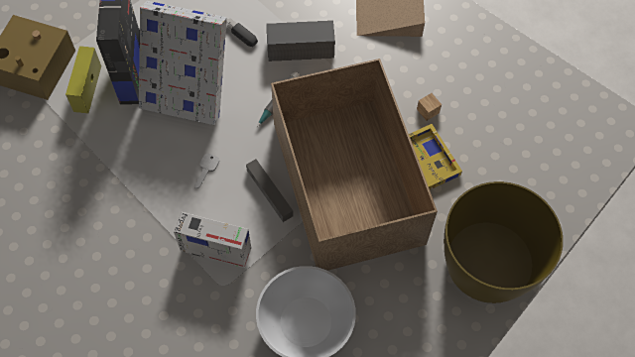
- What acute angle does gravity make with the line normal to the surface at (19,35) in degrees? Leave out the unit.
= 0
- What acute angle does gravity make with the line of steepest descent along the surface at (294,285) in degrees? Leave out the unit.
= 39
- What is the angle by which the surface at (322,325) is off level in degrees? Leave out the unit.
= 1
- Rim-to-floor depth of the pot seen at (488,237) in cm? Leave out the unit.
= 8.7
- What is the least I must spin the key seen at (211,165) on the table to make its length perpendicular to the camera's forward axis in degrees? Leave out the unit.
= 67
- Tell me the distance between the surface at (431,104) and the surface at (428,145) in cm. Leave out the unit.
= 5.5
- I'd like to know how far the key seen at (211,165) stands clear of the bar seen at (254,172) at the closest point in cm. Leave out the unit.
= 3.8
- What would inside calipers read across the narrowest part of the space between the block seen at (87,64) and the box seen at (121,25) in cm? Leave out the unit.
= 2.9
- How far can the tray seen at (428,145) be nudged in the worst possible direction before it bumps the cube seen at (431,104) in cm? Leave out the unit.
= 1.3
